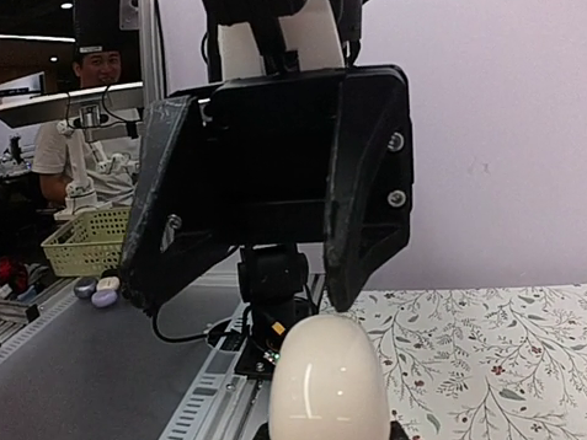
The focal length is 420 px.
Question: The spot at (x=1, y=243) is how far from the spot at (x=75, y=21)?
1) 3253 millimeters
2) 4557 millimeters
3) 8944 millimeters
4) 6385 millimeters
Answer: 1) 3253 millimeters

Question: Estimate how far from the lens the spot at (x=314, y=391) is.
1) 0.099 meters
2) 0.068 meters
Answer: 2) 0.068 meters

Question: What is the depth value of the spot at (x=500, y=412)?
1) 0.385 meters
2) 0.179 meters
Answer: 1) 0.385 meters

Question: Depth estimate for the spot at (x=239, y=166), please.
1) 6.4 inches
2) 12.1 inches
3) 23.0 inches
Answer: 1) 6.4 inches

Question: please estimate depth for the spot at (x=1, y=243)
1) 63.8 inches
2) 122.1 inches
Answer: 2) 122.1 inches

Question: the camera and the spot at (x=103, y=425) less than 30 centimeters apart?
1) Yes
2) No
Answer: 2) No

